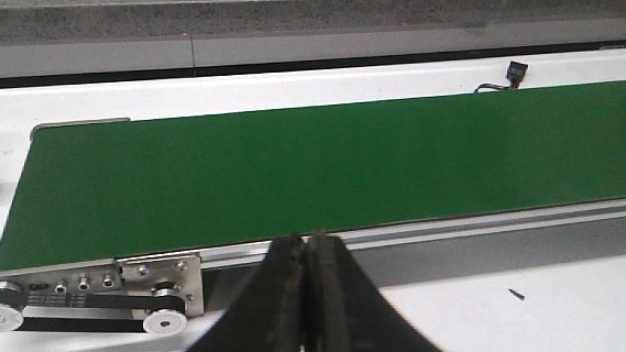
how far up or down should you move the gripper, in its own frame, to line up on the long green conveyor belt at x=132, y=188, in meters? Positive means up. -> -0.097
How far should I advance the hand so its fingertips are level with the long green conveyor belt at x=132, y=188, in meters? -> 0.274
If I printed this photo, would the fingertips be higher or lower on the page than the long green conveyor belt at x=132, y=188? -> lower
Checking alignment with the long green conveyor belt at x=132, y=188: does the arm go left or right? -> left
